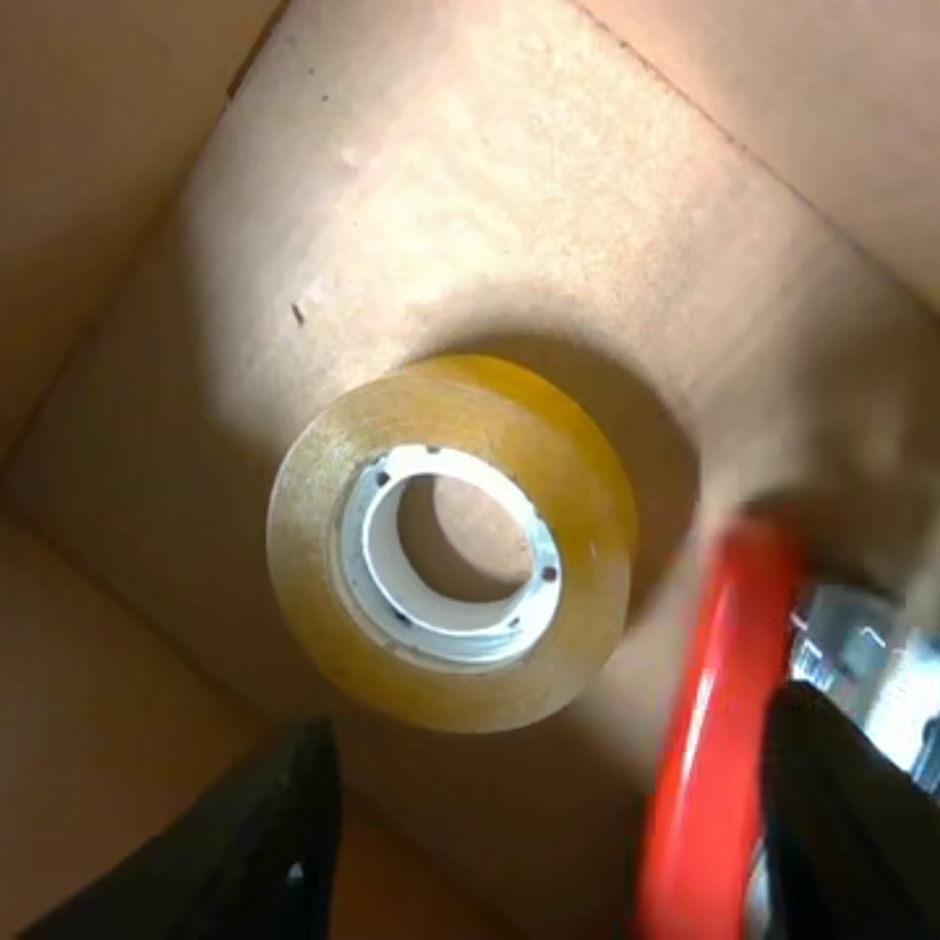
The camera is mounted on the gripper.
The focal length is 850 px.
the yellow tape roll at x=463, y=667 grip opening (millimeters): 55
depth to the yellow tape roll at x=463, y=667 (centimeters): 13.2
